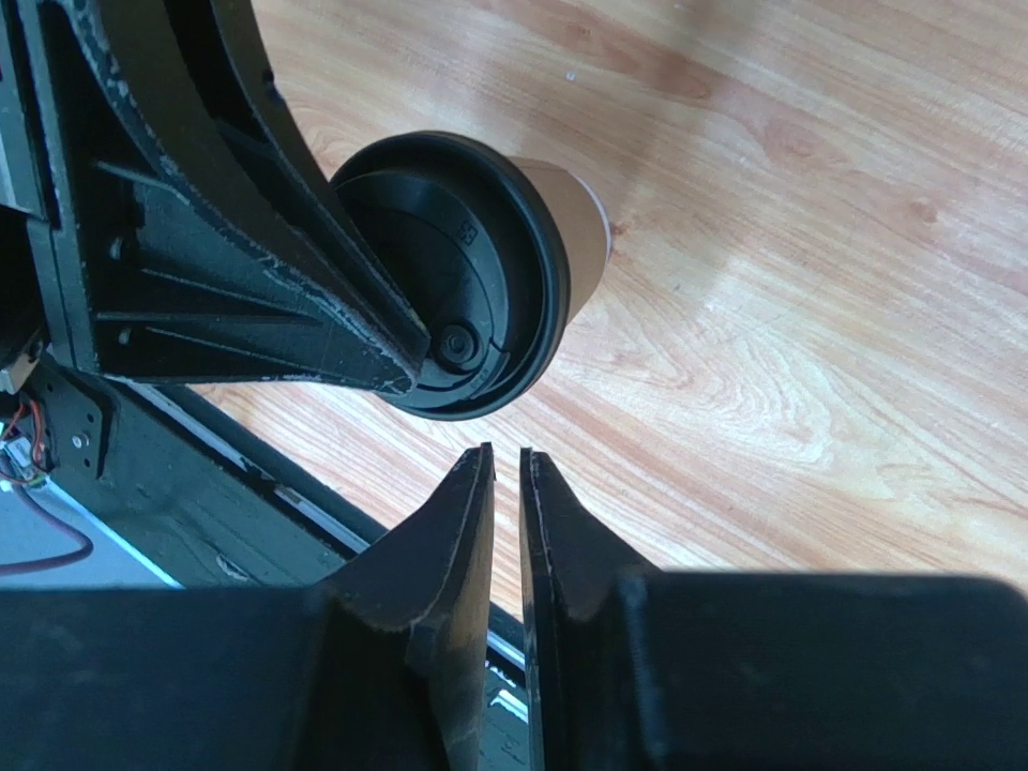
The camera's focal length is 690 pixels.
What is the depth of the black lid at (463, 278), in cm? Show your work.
True size ≈ 8.1 cm
Edges: (427, 131), (496, 408)
Size in pixels = √((496 - 427)² + (408 - 131)²) = 285 px
Depth = focal length · true size / size in pixels = 690 · 8.1 / 285 = 19.6 cm
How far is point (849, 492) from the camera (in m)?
0.27
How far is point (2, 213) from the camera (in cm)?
13.6
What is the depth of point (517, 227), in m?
0.19
